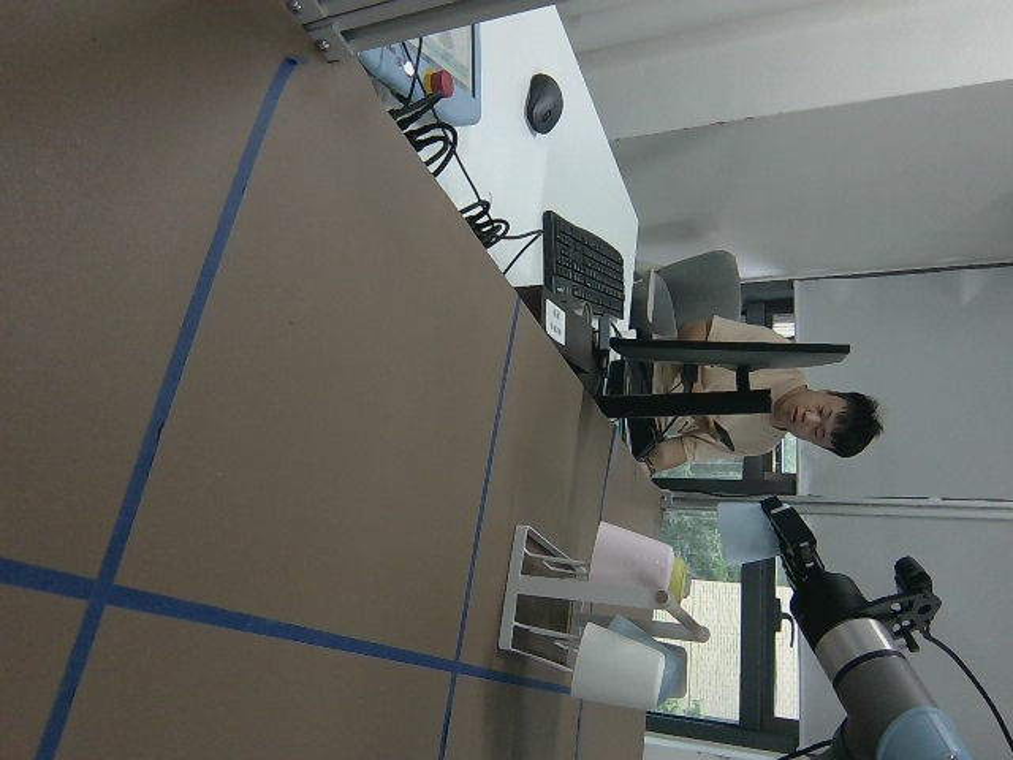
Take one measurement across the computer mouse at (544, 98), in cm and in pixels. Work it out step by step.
Physical span ≈ 8.9 cm
Opposite edges: (539, 131), (549, 77)
Span in the image = √((549 - 539)² + (131 - 77)²) = 55 px
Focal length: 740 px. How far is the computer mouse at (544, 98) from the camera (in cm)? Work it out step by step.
Depth = focal length × physical span / span in the image = 740 × 8.9 / 55 = 119.7 cm
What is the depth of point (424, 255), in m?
0.64
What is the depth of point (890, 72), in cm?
205.8
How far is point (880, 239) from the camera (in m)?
2.65
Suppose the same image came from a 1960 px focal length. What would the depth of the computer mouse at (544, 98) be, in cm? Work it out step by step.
Depth = focal length × physical span / span in the image = 1960 × 8.9 / 55 = 317.2 cm
